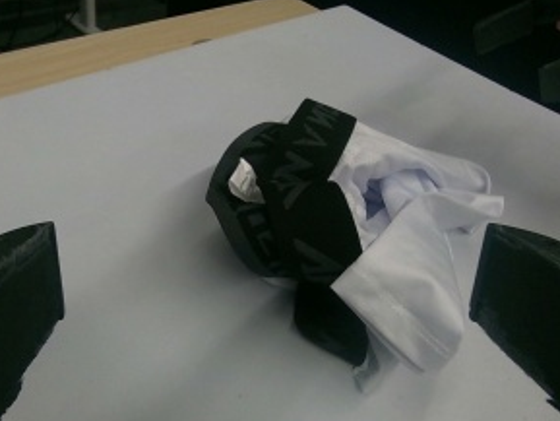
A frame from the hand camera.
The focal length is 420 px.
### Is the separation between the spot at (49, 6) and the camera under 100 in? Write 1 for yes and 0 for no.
1

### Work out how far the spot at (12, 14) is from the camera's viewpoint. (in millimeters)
1635

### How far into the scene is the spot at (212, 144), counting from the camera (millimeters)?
325

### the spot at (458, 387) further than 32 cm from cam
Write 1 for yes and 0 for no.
0

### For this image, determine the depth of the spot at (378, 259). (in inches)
7.5

